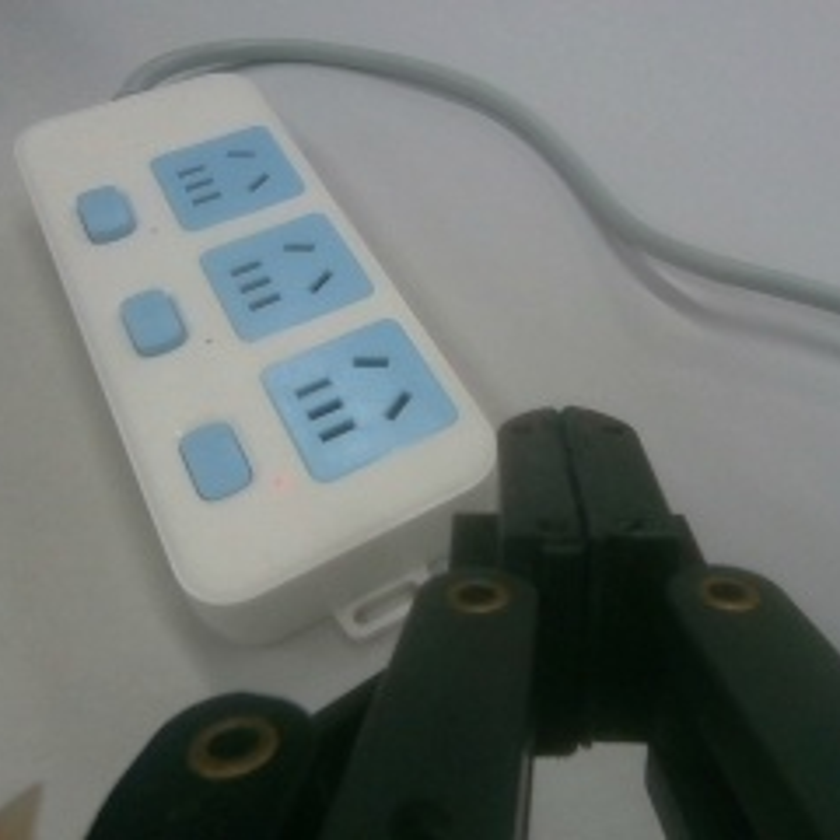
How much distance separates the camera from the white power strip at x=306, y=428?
Depth: 16.3 cm.

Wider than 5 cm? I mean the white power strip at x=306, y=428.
yes

